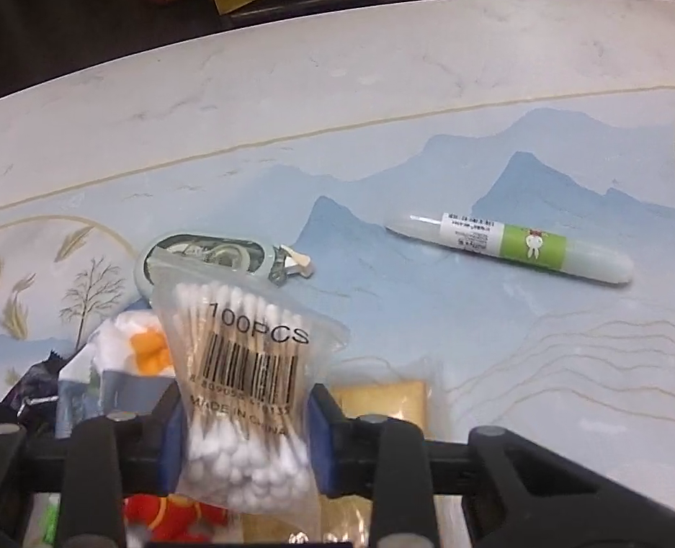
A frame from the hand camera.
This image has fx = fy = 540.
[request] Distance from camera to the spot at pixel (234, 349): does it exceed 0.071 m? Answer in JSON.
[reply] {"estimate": true}
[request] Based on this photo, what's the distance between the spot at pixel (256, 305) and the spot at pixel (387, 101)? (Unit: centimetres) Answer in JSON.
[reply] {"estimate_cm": 26.7}
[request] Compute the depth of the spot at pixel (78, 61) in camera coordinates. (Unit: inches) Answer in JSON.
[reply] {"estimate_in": 77.0}
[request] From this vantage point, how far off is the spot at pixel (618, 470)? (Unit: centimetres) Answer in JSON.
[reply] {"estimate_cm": 21.2}
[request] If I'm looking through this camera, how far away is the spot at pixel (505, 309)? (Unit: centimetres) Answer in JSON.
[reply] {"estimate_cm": 26.8}
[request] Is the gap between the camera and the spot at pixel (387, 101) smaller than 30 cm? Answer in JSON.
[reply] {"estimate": false}
